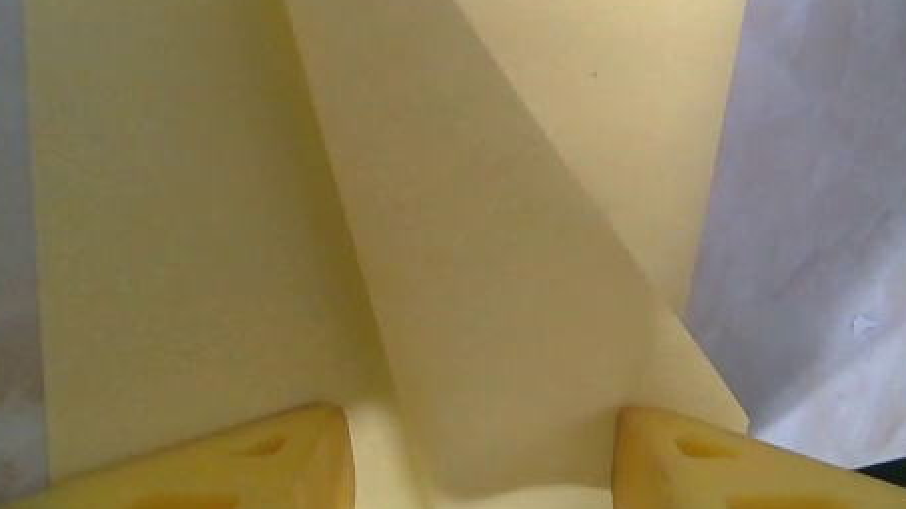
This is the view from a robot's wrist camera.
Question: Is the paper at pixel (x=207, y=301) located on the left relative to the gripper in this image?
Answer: yes

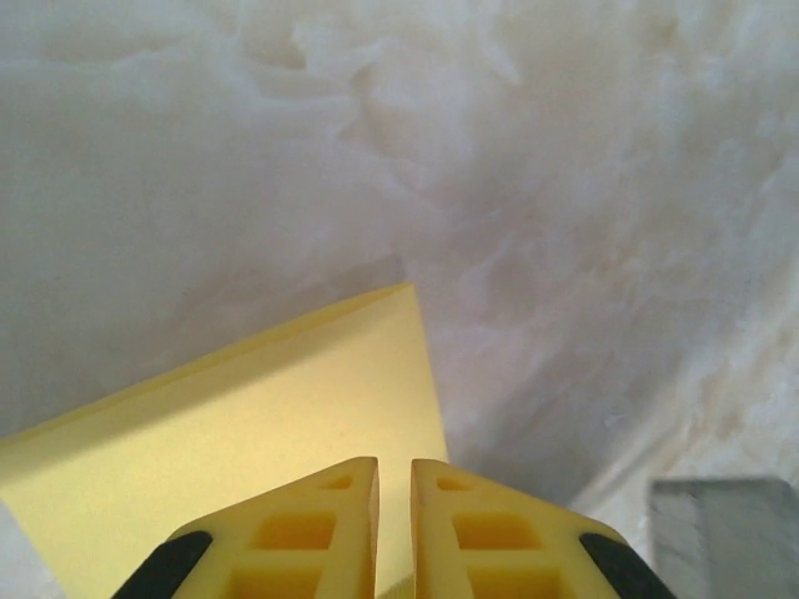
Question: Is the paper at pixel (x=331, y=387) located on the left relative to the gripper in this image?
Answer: yes

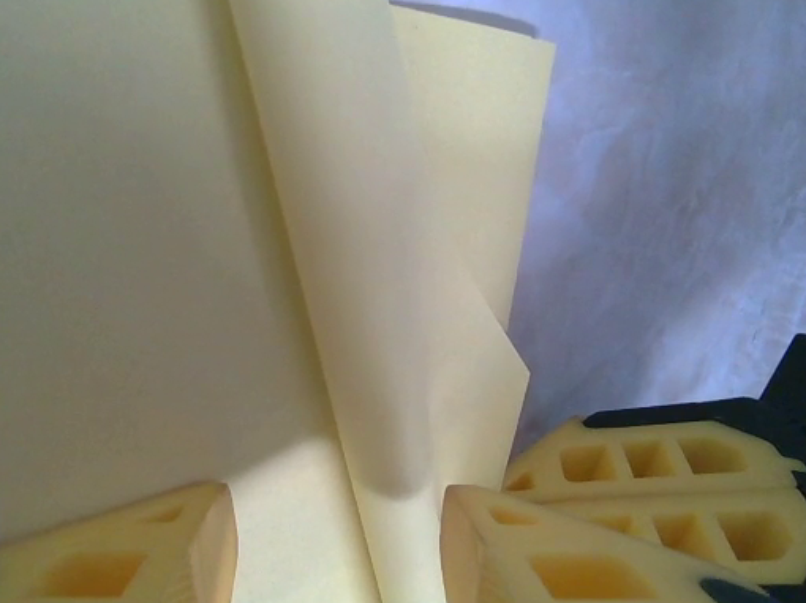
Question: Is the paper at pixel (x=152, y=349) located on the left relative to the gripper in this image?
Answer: yes

